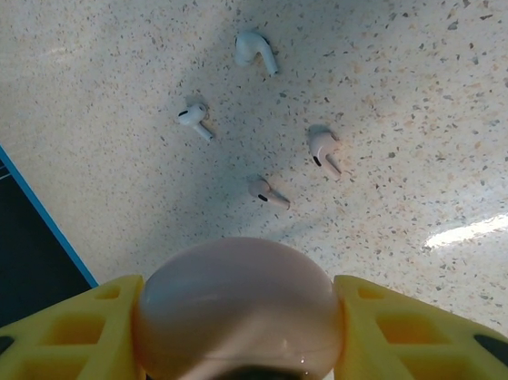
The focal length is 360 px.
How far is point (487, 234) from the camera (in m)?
0.185
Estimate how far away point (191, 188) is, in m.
0.327
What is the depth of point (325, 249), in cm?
25.8
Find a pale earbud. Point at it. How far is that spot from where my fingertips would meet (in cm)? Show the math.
Where the fingertips would meet: at (241, 297), depth ~ 9.3 cm
Pale earbud: at (251, 44), depth ~ 21.2 cm
Forward = object depth - fingertip depth = 21.2 - 9.3 = 11.9 cm
Right of the fingertips ~ 0.8 cm
Down from the fingertips ~ -10.7 cm
Total distance = sqrt(forward**2 + right**2 + down**2) = sqrt(11.9**2 + 0.8**2 + (-10.7)**2) = 16.0 cm
